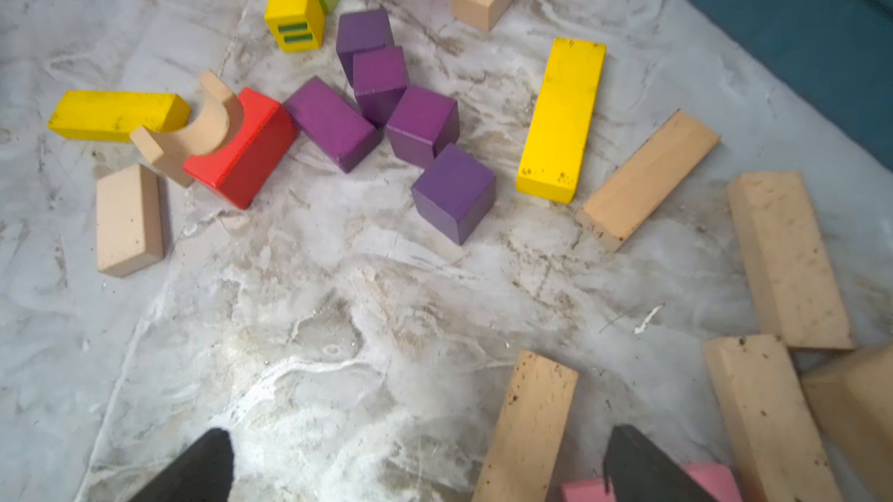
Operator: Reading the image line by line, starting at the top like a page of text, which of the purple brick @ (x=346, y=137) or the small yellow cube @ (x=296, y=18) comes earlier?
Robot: the small yellow cube
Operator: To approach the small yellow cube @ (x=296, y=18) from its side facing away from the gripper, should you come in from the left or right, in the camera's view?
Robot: left
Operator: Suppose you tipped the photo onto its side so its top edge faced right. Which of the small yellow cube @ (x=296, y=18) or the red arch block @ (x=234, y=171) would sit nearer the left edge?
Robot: the red arch block
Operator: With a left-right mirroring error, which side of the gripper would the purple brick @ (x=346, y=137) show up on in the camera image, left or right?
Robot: right
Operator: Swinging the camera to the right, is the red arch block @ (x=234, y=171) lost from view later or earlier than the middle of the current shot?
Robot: earlier
